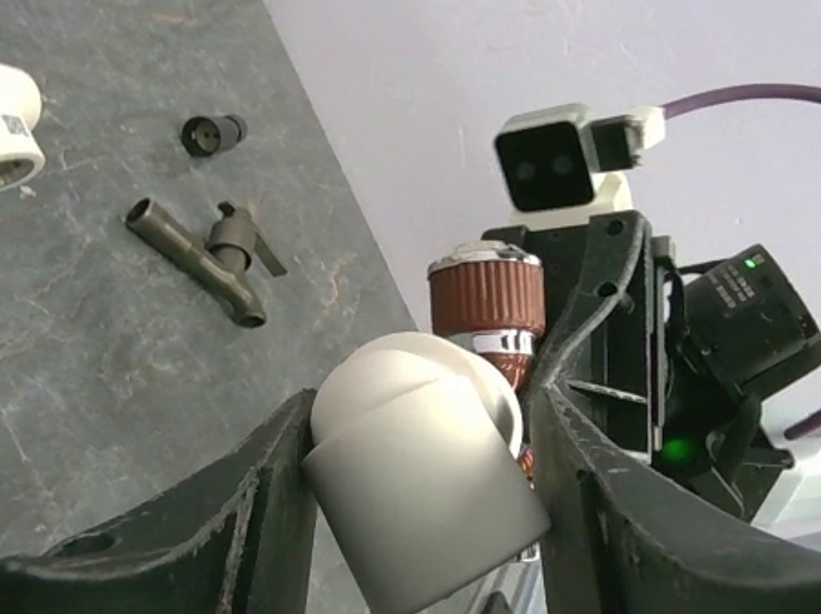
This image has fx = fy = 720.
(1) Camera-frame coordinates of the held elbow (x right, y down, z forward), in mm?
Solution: [-7, 31, 115]
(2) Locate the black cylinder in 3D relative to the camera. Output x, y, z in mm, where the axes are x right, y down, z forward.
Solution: [-163, -135, 513]
